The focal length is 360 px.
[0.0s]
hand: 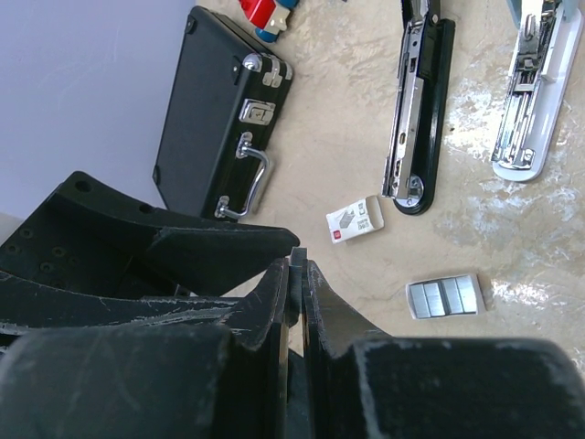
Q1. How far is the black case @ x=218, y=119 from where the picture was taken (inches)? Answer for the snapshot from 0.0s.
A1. Somewhere near 17.2 in.

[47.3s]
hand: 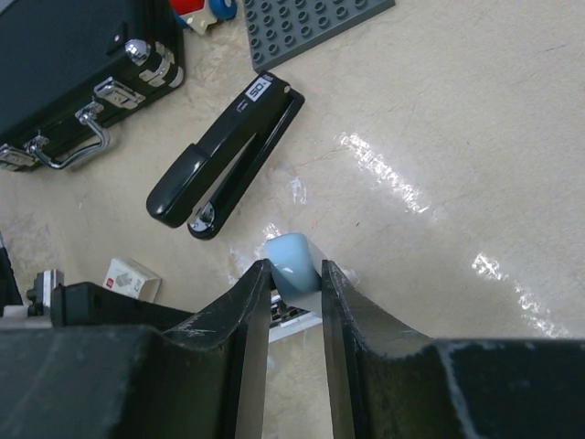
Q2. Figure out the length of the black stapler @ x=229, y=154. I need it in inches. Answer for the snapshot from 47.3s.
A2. 5.6 in, roughly.

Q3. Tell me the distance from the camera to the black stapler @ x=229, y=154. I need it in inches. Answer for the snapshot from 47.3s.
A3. About 10.9 in.

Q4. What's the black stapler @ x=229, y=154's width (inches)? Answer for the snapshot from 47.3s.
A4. I'd estimate 2.1 in.

